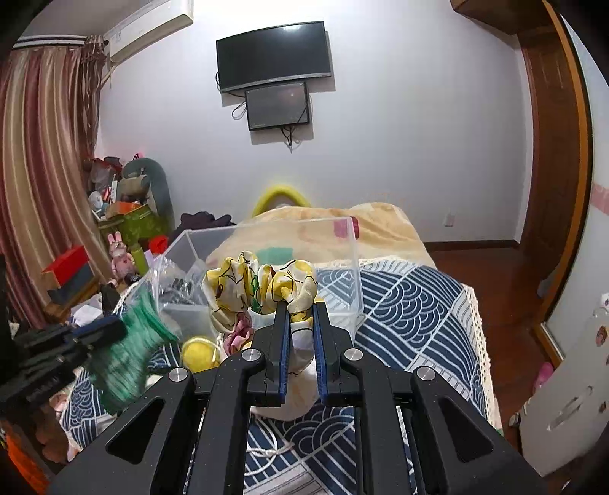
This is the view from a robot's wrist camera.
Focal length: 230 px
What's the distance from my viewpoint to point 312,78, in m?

1.199 m

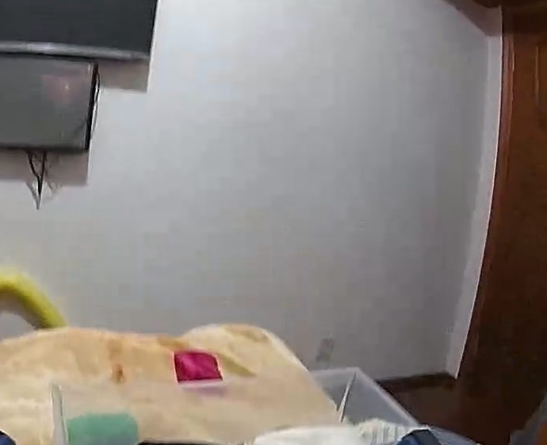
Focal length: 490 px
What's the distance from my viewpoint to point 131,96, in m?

1.533 m

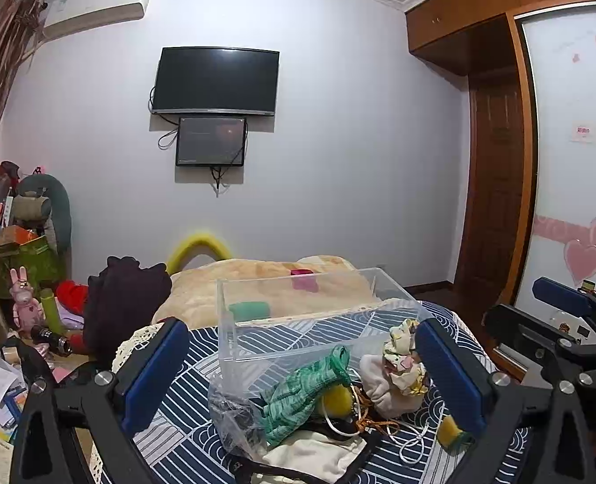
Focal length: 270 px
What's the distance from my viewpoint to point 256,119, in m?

1.516 m

